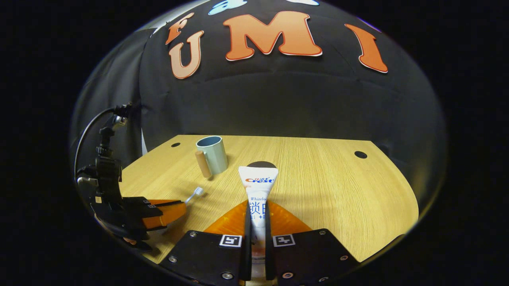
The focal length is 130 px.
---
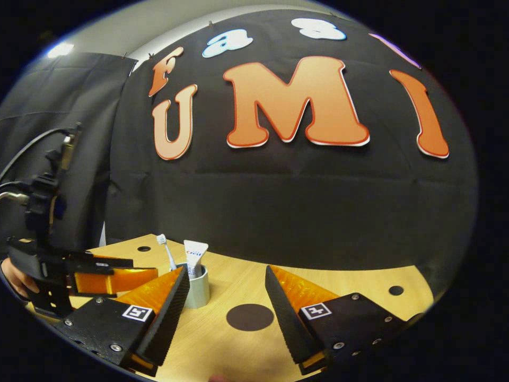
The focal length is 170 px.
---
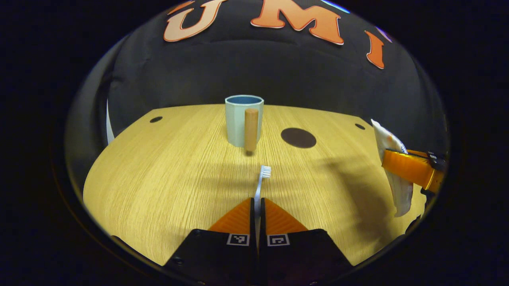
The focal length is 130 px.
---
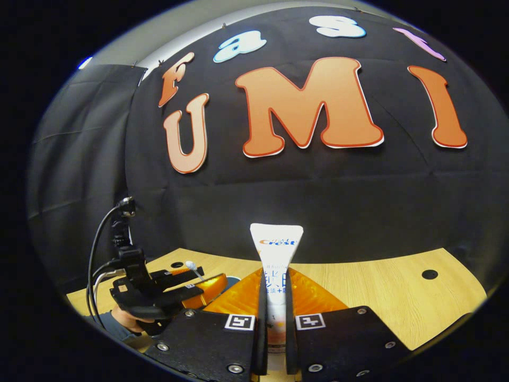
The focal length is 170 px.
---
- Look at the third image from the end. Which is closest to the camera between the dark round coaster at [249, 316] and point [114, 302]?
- point [114, 302]
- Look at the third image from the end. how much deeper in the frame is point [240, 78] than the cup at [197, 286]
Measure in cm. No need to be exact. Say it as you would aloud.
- fourteen centimetres
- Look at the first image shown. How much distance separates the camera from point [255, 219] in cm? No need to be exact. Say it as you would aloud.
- ten centimetres
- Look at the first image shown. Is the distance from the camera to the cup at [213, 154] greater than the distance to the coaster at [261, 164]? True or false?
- false
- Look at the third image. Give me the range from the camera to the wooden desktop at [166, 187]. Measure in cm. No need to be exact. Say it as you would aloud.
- eighteen centimetres
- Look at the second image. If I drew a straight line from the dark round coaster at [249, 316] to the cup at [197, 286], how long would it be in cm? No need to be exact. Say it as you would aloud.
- thirteen centimetres
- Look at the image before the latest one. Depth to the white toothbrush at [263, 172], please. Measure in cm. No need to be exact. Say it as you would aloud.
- twenty centimetres
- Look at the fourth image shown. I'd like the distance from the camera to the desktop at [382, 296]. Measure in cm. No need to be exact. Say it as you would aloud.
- twenty-two centimetres
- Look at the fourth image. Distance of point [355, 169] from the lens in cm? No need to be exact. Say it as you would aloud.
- thirty-four centimetres
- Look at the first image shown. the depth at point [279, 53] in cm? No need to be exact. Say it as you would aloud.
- thirty-two centimetres
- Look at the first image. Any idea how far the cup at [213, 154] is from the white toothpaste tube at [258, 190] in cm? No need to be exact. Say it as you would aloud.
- twenty-one centimetres
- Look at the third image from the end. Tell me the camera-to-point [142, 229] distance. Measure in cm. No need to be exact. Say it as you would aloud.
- sixty-eight centimetres
